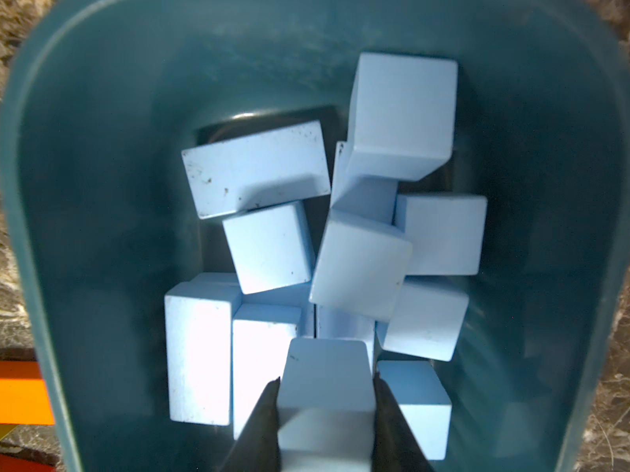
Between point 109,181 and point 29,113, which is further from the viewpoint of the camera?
point 109,181

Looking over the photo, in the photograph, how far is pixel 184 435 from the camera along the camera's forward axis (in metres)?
0.14

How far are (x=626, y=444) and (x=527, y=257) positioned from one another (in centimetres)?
17.1

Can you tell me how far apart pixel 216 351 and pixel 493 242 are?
12.7 cm

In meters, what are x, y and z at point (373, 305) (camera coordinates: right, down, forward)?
(0.021, 0.024, 0.095)

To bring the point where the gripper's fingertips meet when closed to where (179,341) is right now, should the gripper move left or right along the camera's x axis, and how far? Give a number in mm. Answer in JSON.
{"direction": "left", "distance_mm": 62}

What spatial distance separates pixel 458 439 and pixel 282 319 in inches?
4.44

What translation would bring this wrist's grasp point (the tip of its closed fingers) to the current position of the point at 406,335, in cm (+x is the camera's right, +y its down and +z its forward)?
(3.6, -1.3, 1.8)

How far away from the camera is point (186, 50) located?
7.7 cm

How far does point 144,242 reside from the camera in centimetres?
11.0

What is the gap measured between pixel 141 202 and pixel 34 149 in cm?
3.8

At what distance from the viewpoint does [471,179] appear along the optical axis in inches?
4.70

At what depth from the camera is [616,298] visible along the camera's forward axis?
0.07m

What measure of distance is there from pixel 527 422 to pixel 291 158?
128 millimetres

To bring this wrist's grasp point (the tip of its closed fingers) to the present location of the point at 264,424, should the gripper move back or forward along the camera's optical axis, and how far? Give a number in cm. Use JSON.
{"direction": "back", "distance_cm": 2.2}

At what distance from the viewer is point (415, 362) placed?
146 millimetres

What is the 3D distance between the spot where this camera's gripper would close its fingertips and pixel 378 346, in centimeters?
6.2

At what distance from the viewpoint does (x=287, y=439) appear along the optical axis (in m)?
0.08

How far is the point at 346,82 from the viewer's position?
0.329 feet

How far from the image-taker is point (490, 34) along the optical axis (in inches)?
2.59

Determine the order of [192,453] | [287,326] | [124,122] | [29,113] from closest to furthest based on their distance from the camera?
1. [29,113]
2. [124,122]
3. [287,326]
4. [192,453]

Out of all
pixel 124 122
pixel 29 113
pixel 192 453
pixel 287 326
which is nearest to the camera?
pixel 29 113

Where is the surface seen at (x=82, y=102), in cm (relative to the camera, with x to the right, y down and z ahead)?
(-6.4, -3.4, 7.6)

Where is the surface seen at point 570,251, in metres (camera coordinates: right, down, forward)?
(0.076, 0.004, 0.076)

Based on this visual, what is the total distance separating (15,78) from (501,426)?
7.33 inches

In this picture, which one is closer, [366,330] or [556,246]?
[556,246]

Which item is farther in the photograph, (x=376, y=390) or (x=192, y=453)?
(x=192, y=453)
